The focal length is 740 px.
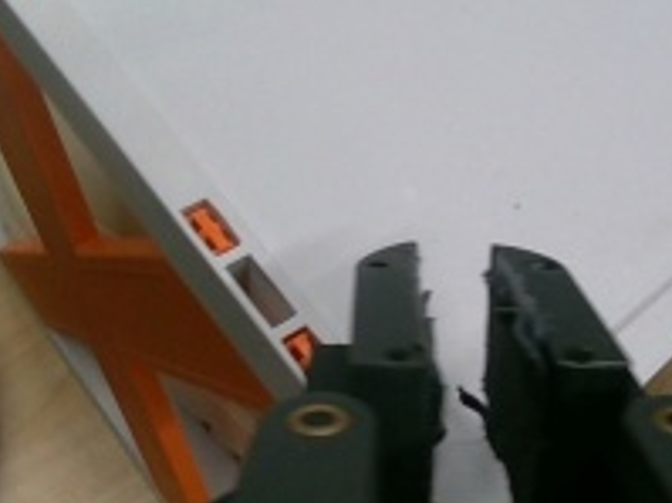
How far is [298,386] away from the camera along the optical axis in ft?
0.35

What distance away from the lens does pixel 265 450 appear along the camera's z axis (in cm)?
6.8

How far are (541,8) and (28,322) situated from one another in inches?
8.45

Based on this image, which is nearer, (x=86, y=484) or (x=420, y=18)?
(x=420, y=18)

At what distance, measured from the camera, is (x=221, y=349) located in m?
0.13

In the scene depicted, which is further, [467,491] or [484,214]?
[484,214]

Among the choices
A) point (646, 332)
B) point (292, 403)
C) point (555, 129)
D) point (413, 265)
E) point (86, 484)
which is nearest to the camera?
point (292, 403)

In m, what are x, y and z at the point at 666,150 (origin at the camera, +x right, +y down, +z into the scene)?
(0.072, -0.022, 0.156)

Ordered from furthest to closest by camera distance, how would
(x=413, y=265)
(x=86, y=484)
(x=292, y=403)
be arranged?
1. (x=86, y=484)
2. (x=413, y=265)
3. (x=292, y=403)

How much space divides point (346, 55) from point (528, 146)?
41 millimetres

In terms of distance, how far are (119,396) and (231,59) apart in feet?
0.40

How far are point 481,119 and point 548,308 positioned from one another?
0.235 ft

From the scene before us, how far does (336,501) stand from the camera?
0.06 metres

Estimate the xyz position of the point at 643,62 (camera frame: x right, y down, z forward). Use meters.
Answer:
(0.072, -0.044, 0.169)

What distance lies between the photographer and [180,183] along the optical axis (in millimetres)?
119

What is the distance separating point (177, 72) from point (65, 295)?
100 mm

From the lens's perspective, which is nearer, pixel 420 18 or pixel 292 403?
pixel 292 403

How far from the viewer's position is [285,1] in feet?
0.50

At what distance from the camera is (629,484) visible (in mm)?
69

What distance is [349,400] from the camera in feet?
0.24

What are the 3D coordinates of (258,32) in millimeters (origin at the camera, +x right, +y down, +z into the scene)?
(-15, -42, 146)

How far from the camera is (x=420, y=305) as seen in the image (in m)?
0.09

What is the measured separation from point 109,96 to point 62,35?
0.051 ft
